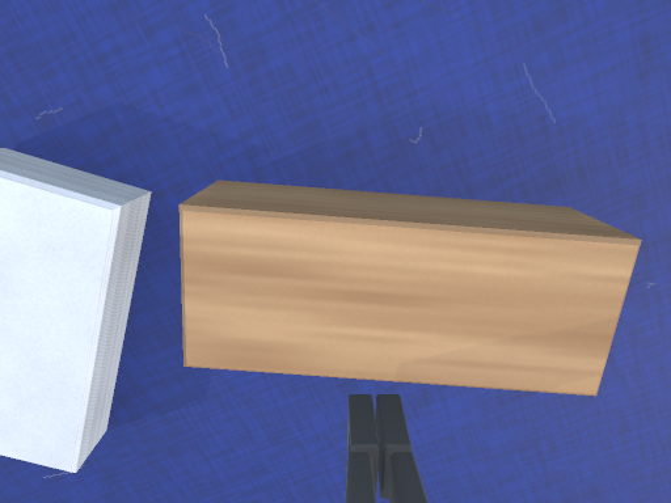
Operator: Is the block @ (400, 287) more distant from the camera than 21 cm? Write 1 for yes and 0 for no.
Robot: 0
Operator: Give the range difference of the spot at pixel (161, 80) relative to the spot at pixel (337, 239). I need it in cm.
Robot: 2.4 cm
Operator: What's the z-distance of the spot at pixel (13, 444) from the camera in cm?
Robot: 13.4 cm
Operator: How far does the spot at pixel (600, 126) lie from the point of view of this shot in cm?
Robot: 12.6 cm
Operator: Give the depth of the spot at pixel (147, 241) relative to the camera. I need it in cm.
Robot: 13.7 cm
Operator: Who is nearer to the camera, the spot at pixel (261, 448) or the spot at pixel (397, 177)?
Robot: the spot at pixel (397, 177)
